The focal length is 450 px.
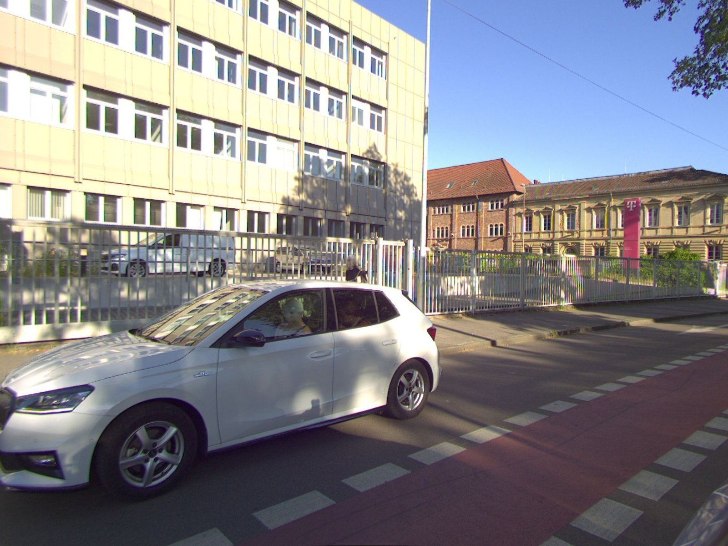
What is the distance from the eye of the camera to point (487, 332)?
405 inches

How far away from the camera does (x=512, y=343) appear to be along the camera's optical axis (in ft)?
31.3

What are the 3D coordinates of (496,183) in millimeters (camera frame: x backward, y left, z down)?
(-63617, -18749, -12175)

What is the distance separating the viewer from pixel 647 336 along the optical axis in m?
10.8

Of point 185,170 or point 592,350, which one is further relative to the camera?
point 185,170

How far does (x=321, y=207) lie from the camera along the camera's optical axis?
34285 millimetres

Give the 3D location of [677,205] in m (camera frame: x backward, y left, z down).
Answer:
(-48.02, -33.44, -6.93)

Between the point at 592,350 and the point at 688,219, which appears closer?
the point at 592,350

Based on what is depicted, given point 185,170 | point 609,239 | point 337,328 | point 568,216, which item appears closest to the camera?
point 337,328

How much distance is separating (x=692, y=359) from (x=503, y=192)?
57.5m

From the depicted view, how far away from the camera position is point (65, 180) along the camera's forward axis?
22.5 m

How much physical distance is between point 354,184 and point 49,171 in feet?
68.4

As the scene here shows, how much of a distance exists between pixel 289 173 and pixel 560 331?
24.6 meters

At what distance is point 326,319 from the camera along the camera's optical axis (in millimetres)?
4177

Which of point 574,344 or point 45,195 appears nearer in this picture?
point 574,344

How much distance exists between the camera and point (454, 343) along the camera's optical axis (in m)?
8.90

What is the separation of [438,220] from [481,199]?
308 inches

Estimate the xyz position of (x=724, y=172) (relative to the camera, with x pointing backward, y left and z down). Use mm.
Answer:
(-46347, -37119, -9964)

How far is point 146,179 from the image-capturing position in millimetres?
25152

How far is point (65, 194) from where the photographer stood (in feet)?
74.7

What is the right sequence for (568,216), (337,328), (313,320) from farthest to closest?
(568,216) → (337,328) → (313,320)

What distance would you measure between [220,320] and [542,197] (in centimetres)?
6019

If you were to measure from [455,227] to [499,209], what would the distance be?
24.1ft
